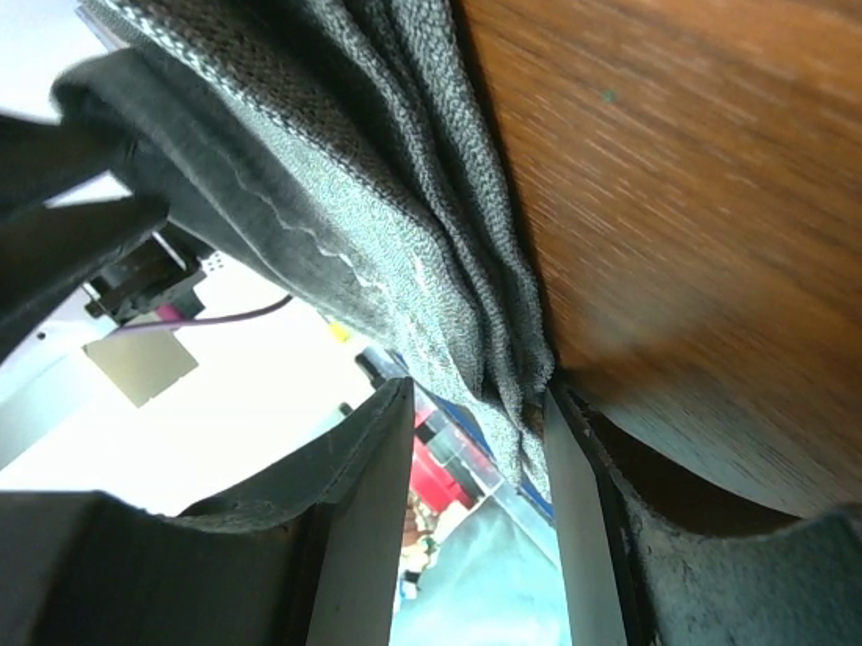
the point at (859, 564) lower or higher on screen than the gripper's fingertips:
lower
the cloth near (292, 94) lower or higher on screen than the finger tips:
higher
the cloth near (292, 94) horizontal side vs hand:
left
